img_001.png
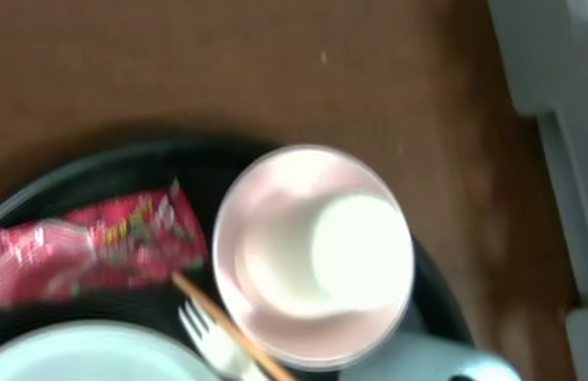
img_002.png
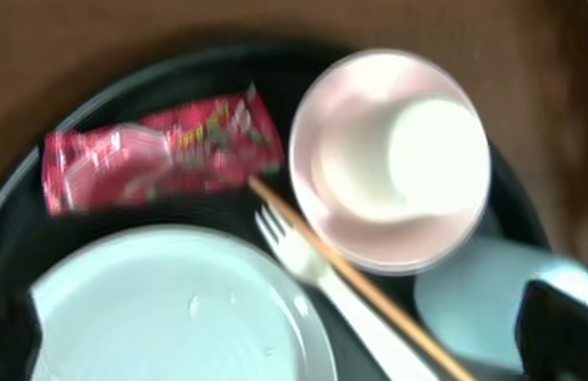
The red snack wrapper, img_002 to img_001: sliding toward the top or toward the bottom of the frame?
Toward the bottom.
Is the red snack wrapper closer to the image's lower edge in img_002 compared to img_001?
No.
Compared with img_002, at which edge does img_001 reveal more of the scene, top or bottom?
Top.
